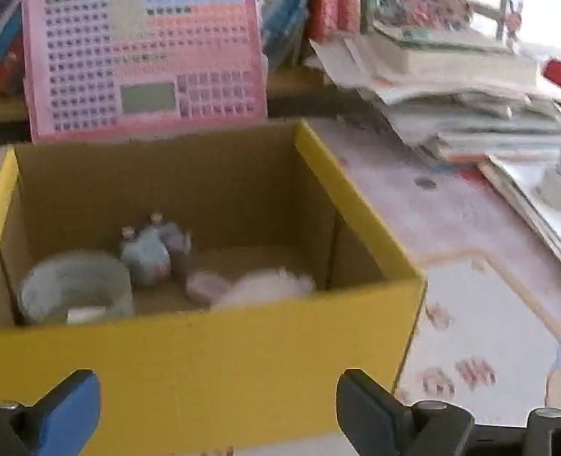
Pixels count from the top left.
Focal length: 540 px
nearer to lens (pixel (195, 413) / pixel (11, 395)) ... pixel (11, 395)
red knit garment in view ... no
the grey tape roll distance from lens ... 0.386 metres
